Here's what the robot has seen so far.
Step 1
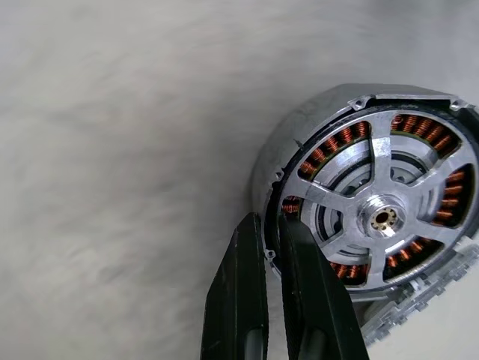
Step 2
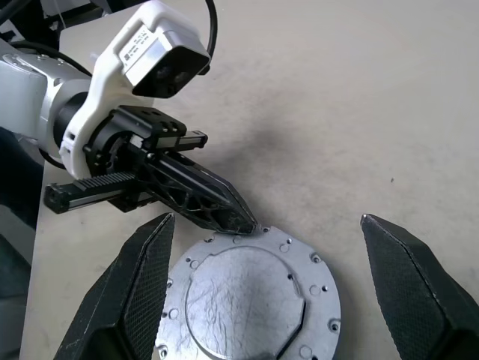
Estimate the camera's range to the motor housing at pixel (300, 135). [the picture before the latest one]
Roughly 94 mm
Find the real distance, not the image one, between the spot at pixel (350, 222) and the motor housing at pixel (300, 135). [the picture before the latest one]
Roughly 39 mm
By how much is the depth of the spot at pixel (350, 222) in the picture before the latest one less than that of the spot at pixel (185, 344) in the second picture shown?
28 mm
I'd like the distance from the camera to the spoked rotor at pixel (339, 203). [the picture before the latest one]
Roughly 106 mm
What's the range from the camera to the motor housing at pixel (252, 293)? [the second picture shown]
Roughly 141 mm
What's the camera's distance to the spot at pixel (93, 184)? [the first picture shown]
Roughly 97 mm
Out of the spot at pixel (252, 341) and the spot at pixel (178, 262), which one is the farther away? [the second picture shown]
The spot at pixel (178, 262)
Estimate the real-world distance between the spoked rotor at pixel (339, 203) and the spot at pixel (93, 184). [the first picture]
Roughly 85 mm
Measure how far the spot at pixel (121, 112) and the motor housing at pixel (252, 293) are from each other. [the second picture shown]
Roughly 118 mm
